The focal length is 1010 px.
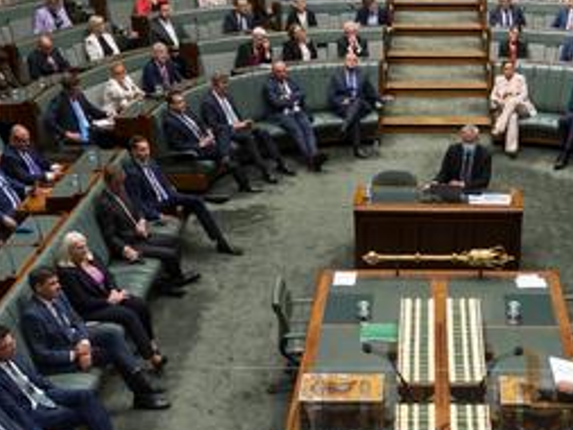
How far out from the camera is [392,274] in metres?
7.50

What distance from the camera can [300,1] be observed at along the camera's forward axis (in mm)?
13543

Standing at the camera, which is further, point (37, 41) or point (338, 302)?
point (37, 41)

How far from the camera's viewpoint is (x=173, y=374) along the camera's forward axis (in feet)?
24.8

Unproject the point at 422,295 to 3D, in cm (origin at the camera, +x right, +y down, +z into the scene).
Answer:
(96, 57, 714)

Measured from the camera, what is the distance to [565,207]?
396 inches

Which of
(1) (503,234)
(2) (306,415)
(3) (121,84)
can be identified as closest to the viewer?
(2) (306,415)

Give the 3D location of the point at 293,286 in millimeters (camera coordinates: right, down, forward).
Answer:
(65, 614, 8773)

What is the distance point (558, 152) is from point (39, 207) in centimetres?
596

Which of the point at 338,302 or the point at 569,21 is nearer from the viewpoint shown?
the point at 338,302

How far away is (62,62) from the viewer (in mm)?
12426

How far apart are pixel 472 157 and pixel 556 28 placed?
18.0 ft

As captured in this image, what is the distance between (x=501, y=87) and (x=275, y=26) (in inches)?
156

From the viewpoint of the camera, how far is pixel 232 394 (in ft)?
23.7

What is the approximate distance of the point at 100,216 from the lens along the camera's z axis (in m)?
8.32

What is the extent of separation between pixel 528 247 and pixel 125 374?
4.06 metres

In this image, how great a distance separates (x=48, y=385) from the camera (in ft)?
21.3

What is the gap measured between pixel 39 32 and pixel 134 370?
7.86 metres

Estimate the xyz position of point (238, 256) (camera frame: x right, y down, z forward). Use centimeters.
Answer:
(-42, 39, 941)

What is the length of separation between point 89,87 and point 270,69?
1984mm

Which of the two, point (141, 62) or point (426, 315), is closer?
point (426, 315)

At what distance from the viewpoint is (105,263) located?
26.9 feet

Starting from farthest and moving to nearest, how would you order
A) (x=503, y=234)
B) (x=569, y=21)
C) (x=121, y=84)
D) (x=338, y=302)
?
1. (x=569, y=21)
2. (x=121, y=84)
3. (x=503, y=234)
4. (x=338, y=302)
